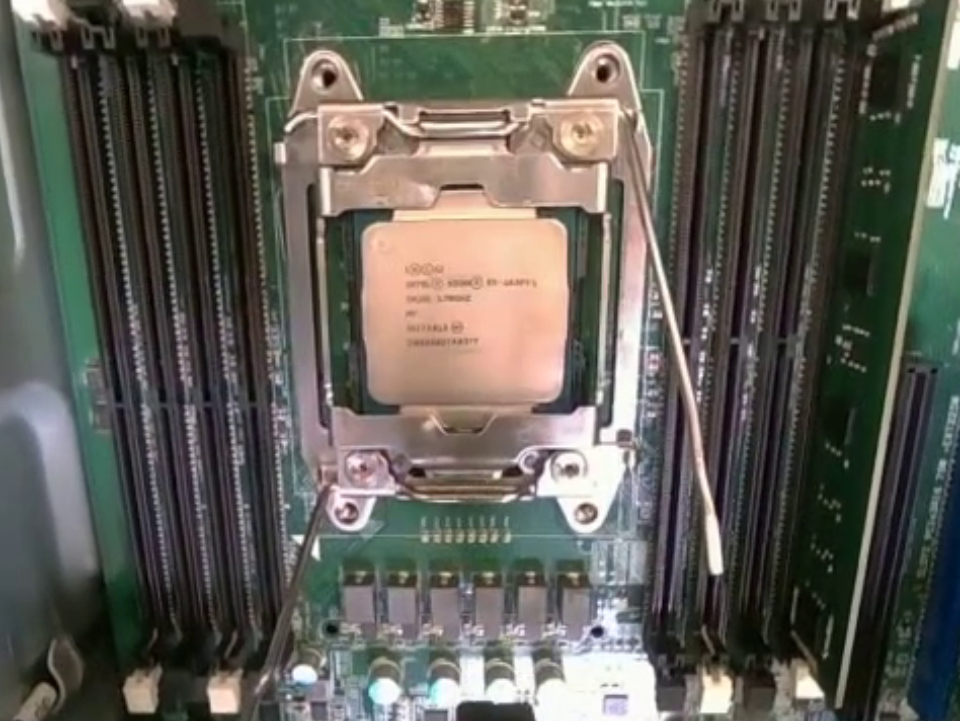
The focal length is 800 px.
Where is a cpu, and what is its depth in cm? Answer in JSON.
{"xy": [462, 304], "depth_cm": 16.6}
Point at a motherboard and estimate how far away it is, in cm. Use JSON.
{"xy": [458, 612], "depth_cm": 19.1}
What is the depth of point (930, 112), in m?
0.129
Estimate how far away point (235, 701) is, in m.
0.189
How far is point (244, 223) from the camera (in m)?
0.166
